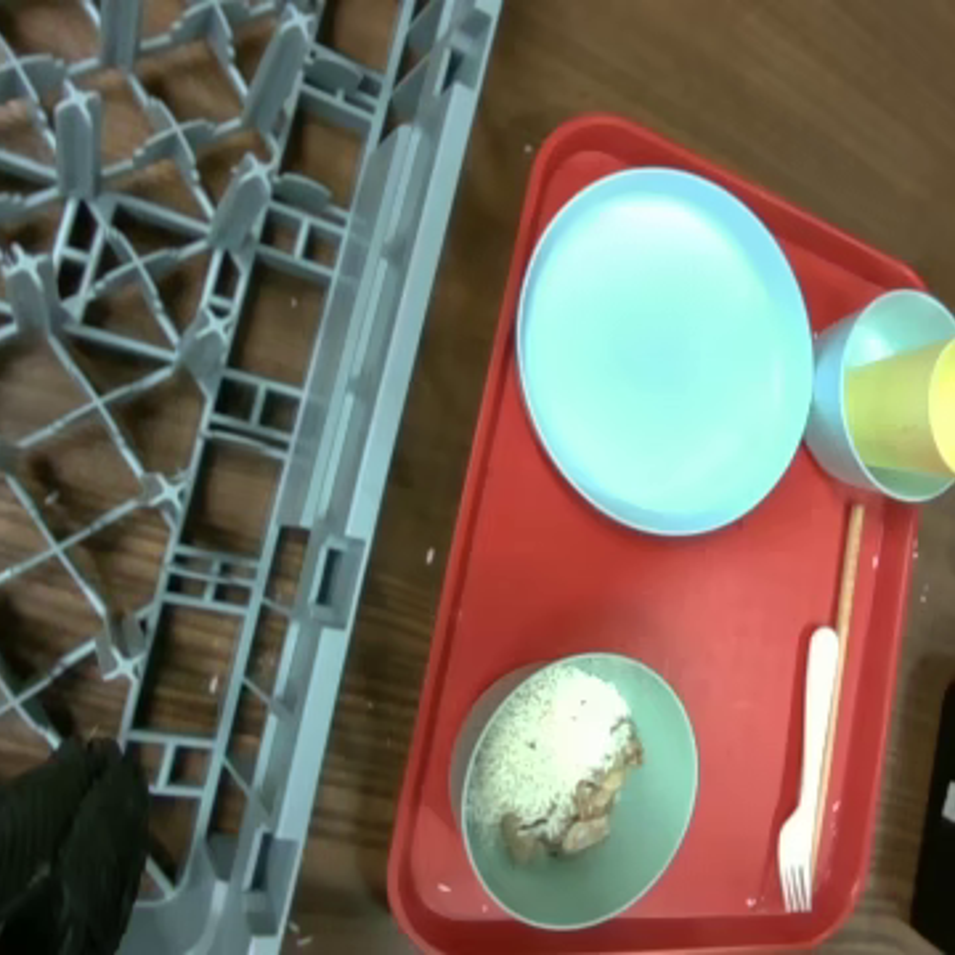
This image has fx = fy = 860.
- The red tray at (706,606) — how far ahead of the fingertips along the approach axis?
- Around 32.3 centimeters to go.
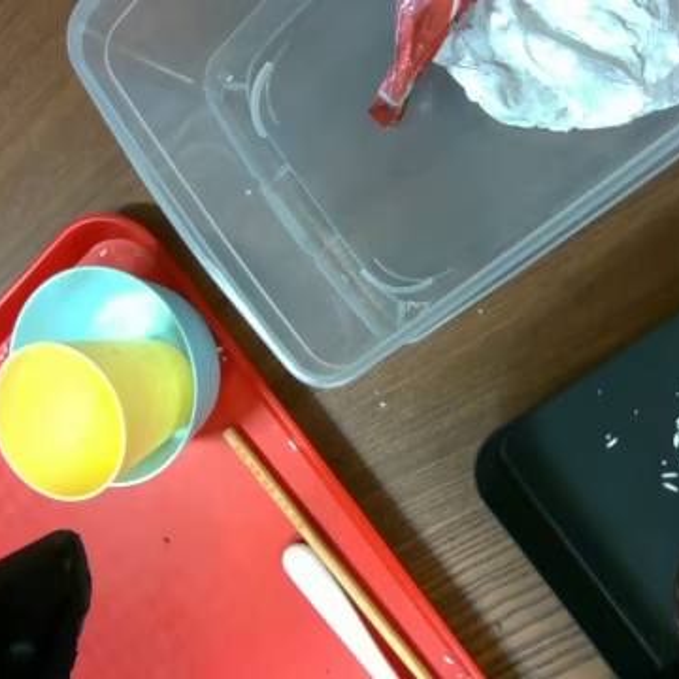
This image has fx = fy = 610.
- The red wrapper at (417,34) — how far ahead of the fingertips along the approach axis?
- Around 24.3 centimeters to go.
